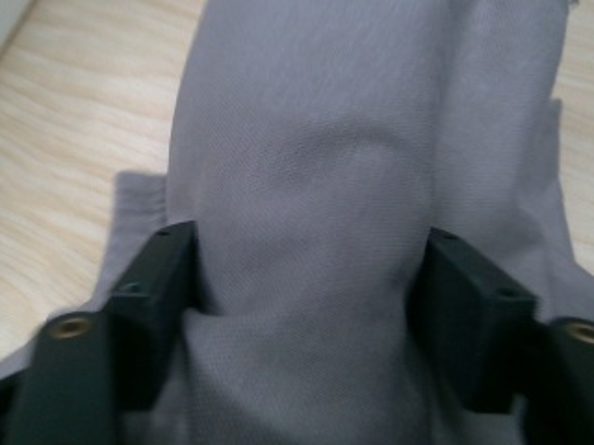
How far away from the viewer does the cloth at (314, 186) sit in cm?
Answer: The cloth at (314, 186) sits about 8.6 cm away.
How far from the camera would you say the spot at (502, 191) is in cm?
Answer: Maybe 11.4 cm.
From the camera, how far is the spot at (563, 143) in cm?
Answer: 16.0 cm, roughly.
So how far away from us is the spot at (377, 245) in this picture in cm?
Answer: Its depth is about 8.3 cm.
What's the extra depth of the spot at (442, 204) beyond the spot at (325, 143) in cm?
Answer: Approximately 2.7 cm.
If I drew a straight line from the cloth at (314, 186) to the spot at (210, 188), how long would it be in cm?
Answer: That's roughly 2.6 cm.
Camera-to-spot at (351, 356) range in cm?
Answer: Somewhere near 7.9 cm.
